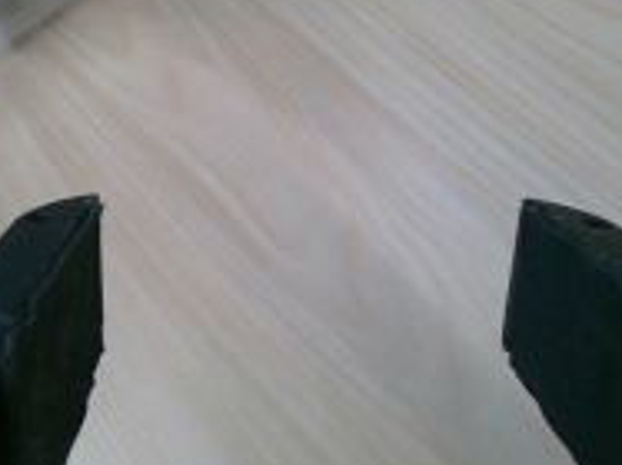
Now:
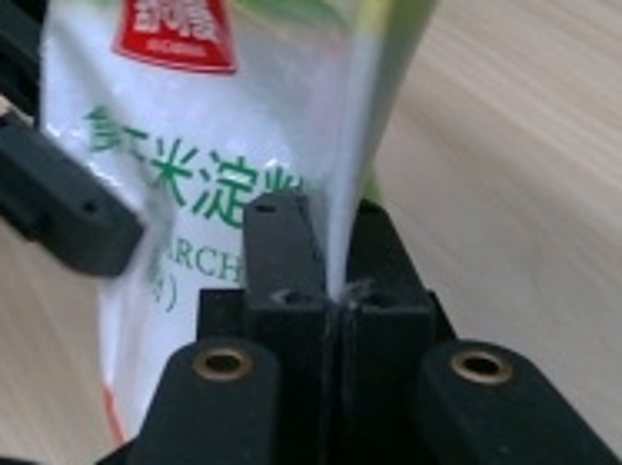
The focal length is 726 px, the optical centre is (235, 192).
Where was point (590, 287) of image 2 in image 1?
[403, 267]
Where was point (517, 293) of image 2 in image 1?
[331, 278]
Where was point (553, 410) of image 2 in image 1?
on the gripper
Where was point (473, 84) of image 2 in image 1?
[315, 32]
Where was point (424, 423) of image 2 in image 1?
on the gripper
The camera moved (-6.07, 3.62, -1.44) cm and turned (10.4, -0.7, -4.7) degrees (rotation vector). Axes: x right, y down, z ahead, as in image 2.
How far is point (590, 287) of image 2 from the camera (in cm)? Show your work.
Same point in image 1: (403, 267)
Lens distortion: small
Corrected for the turn = (403, 267) rotated by (-10.4, 0.7, 4.7) degrees = (406, 419)
Shift in x = 406 - 590 = -184 px
Pixels from centre = 406 - 235 = 171 px
Depth = (focal length * move right - pixels from centre * move ahead) / shift = (726 * (-6.07) - 171 * (-1.44)) / (-184) = (-4406.82 - (-246.24)) / (-184) = -4160.58 / (-184) = 22.6 cm
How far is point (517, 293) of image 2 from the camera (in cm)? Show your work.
Same point in image 1: (331, 278)
Lens distortion: small
Corrected for the turn = (331, 278) rotated by (-10.4, 0.7, 4.7) degrees = (331, 425)
Shift in x = 331 - 517 = -186 px
Pixels from centre = 331 - 235 = 96 px
Depth = (focal length * move right - pixels from centre * move ahead) / shift = (726 * (-6.07) - 96 * (-1.44)) / (-186) = (-4406.82 - (-138.24)) / (-186) = -4268.58 / (-186) = 22.9 cm
